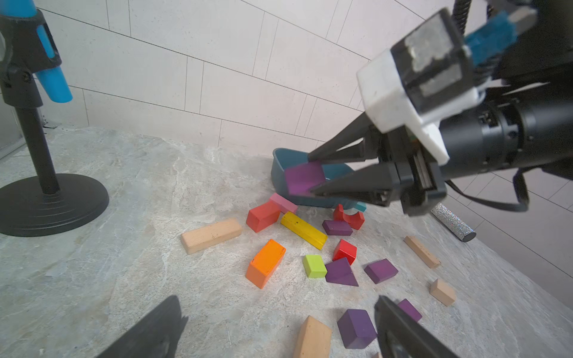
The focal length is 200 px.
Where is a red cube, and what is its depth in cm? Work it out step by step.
Pixel: (345, 250)
Edges: (334, 249), (356, 254)
Apparent size = √((356 - 334)² + (254 - 249)²) = 23 px
True size ≈ 3.9 cm
Distance from the camera = focal length × true size / apparent size = 200 × 3.9 / 23 = 33.9 cm
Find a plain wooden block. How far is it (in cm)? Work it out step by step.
Pixel: (206, 236)
Edges: (183, 245), (239, 223)
Apparent size = √((239 - 183)² + (245 - 223)²) = 60 px
True size ≈ 9.2 cm
Distance from the camera = focal length × true size / apparent size = 200 × 9.2 / 60 = 30.7 cm
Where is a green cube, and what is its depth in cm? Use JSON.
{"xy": [315, 267], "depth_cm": 32.5}
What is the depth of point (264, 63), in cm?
57.0
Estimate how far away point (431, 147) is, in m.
0.149
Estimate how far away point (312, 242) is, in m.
0.389
